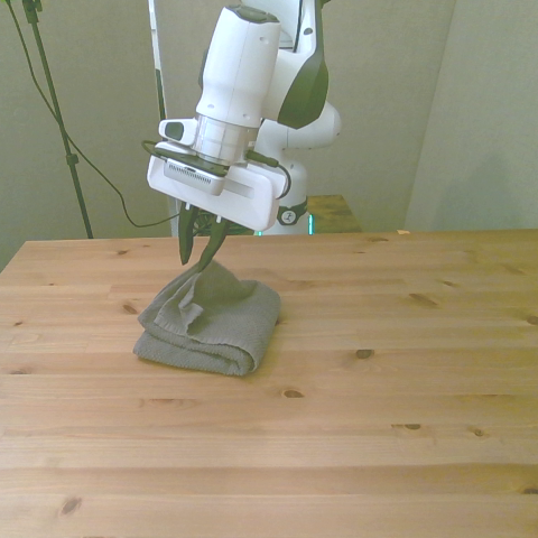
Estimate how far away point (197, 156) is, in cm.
58.7
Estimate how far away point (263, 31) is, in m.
0.51
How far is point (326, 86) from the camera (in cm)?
61.0
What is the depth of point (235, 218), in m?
0.60
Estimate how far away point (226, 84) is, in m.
0.53
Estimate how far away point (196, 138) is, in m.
0.56
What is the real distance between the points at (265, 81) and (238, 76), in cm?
3.8
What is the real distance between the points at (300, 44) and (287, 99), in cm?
12.1
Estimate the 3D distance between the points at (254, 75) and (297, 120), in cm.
11.9
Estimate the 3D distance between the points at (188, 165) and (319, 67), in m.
0.22
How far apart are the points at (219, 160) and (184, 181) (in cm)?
6.7
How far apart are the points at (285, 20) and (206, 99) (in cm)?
27.5
